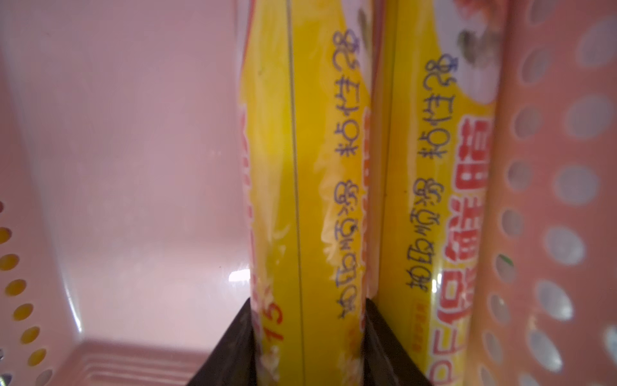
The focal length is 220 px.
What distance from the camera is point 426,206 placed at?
0.232ft

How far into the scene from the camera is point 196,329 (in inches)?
5.55

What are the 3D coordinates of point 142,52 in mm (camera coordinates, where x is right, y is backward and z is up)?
(-84, -112, 66)

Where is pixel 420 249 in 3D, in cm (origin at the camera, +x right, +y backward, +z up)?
(3.9, -7.2, -1.8)

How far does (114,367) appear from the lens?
153mm

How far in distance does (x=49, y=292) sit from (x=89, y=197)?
0.224ft

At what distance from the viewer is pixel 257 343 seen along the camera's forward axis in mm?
69

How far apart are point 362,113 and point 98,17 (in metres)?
0.145

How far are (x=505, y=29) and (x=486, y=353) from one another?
103mm

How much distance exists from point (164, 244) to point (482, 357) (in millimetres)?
162

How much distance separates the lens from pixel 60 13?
112 mm

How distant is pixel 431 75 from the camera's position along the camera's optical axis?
6.3 centimetres

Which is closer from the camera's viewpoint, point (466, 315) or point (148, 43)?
point (466, 315)

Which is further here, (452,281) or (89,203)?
(89,203)

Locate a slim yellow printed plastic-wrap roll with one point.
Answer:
[300, 167]

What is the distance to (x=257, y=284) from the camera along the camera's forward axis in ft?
0.222

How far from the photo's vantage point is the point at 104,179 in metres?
0.127

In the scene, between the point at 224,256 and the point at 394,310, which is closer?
the point at 394,310
